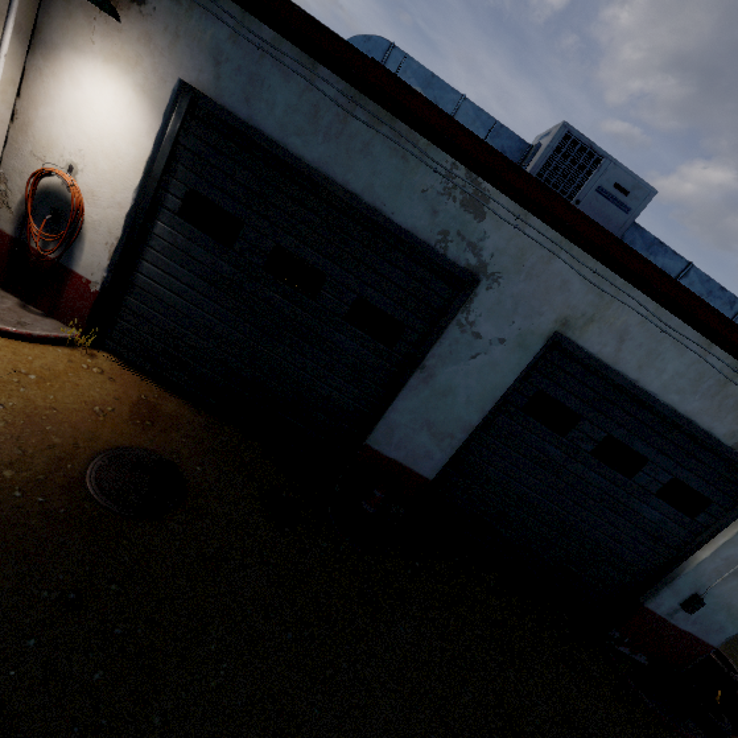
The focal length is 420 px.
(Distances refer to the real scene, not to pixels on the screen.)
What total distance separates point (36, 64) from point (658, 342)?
6.99 m

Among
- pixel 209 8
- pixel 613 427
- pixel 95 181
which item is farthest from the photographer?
pixel 613 427

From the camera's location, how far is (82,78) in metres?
4.16

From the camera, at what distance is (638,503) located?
5.58 metres

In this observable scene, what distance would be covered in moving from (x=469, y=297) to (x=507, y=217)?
886mm

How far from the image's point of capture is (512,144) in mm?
5235

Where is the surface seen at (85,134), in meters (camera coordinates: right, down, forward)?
(-2.90, -2.40, 4.32)

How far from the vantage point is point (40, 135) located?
4.35 meters

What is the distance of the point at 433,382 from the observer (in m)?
5.00

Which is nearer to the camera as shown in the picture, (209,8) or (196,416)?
(209,8)

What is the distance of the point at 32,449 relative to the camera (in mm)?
3654

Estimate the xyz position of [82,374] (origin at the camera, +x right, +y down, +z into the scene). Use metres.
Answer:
(-3.25, 0.06, 4.74)

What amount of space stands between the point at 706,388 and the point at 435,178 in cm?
385

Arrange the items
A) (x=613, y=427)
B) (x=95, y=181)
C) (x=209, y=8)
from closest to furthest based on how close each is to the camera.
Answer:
(x=209, y=8)
(x=95, y=181)
(x=613, y=427)

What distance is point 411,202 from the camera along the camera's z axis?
437 centimetres

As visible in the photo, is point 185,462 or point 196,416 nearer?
point 185,462

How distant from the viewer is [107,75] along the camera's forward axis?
4.14 metres

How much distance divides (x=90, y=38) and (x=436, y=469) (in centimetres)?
581

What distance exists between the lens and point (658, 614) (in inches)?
235

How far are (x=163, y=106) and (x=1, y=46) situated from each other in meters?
1.33

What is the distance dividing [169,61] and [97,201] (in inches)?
62.8

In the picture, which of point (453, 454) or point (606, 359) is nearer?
point (606, 359)

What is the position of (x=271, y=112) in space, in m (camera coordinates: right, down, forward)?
(-0.96, -2.50, 4.17)
